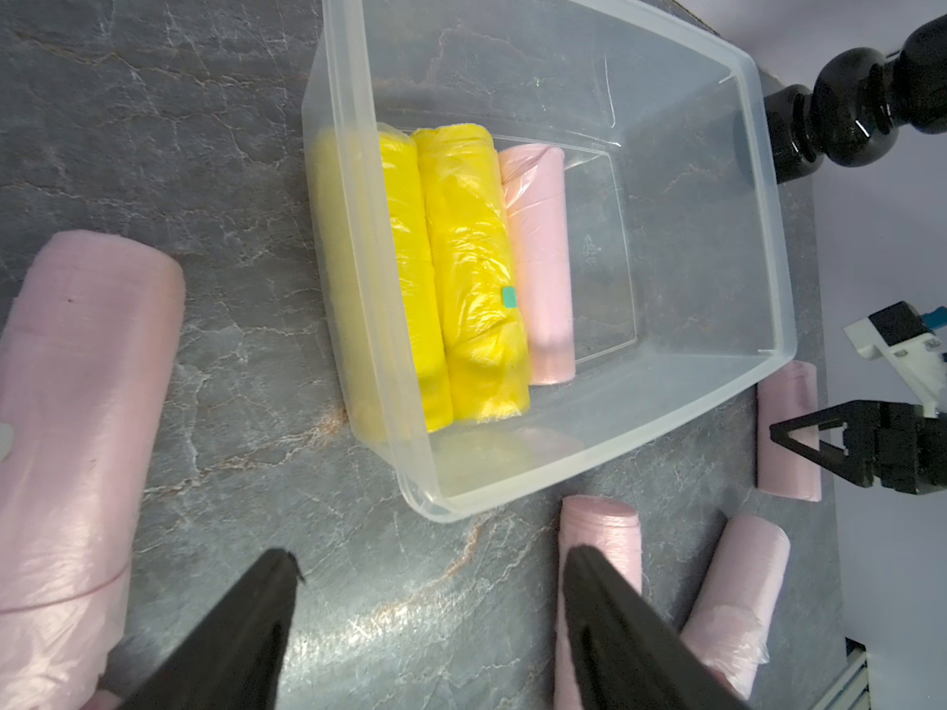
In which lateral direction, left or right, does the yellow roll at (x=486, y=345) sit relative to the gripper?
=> right
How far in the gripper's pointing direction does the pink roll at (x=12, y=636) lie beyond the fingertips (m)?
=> 0.005
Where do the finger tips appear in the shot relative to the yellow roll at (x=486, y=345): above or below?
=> below
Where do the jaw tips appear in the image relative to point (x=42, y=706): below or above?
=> above
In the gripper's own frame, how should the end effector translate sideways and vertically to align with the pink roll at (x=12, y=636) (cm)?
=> left by 11.4 and down by 3.5
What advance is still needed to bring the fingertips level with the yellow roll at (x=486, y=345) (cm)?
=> 12.0
